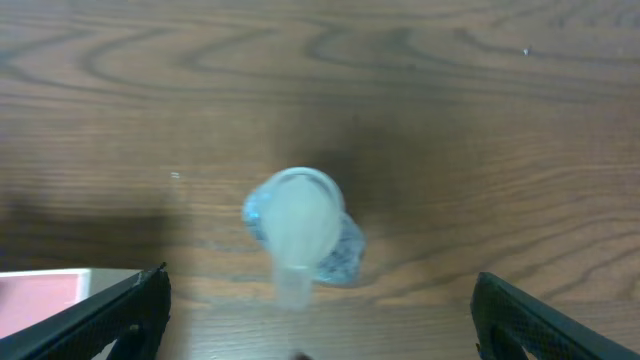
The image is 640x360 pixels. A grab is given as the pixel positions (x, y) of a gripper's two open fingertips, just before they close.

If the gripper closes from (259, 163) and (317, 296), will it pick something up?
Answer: Yes

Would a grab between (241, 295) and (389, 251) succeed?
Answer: No

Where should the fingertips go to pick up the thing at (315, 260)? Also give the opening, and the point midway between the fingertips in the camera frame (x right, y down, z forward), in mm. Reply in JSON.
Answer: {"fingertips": [[274, 278], [338, 182]], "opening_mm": 57, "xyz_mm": [-5, 25, 162]}

